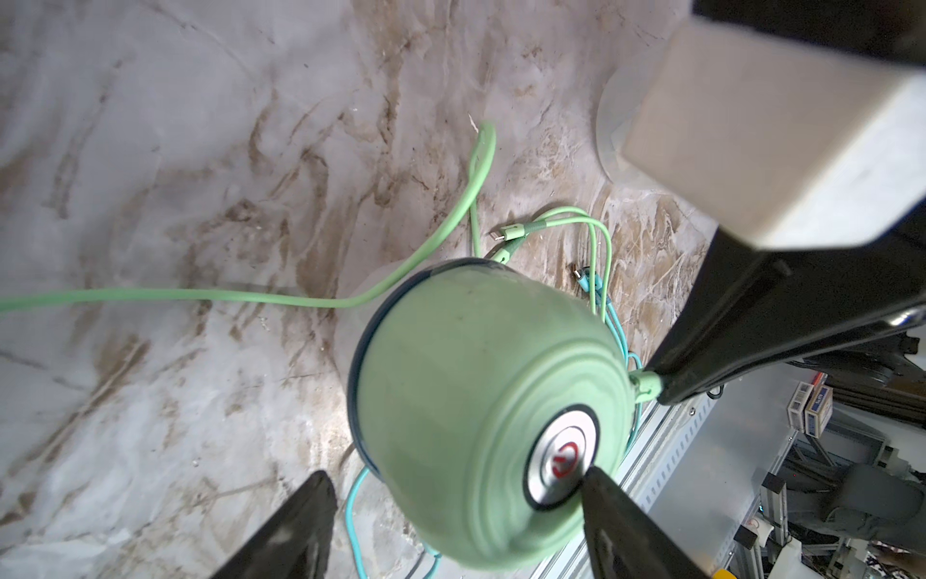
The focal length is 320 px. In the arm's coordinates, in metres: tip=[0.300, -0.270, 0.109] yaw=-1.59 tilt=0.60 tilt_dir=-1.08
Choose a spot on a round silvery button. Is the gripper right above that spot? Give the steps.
Round silvery button: at (558, 452)
Going straight down, the gripper lands at: (457, 484)
Gap right in the picture: about 0.016 m
Gap up in the picture: about 0.017 m
Picture right, in the arm's axes = (cos(yaw), sin(yaw)) = (cos(-1.59), sin(-1.59)) = (-0.019, -1.000)
Picture up, in the arm's axes = (-sin(yaw), cos(yaw)) = (1.000, -0.019)
Move = gap right * picture right + gap up * picture up = 0.016 * (-0.019, -1.000) + 0.017 * (1.000, -0.019) = (0.017, -0.016) m
Target = tip + move = (0.300, -0.270) + (0.017, -0.016) = (0.317, -0.286) m
Length of the move = sqrt(0.017^2 + (-0.016)^2) = 0.023 m
Lined up (within 0.02 m)? 0.023 >= 0.02, so no
